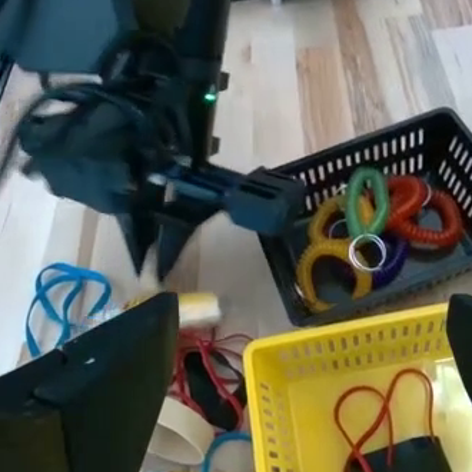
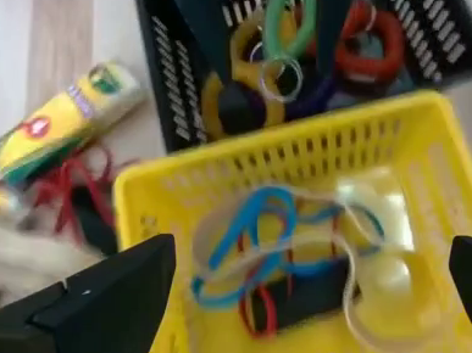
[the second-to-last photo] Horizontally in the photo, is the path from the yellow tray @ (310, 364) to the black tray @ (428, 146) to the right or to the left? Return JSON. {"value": "right"}
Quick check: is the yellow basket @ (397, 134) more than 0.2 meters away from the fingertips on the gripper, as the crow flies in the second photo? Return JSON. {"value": false}
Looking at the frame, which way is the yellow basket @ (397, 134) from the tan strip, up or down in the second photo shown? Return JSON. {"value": "down"}
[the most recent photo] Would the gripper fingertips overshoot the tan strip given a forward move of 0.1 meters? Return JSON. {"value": false}
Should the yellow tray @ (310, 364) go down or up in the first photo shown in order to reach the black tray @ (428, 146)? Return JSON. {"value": "up"}
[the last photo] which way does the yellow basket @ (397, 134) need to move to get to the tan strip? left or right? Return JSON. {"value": "left"}
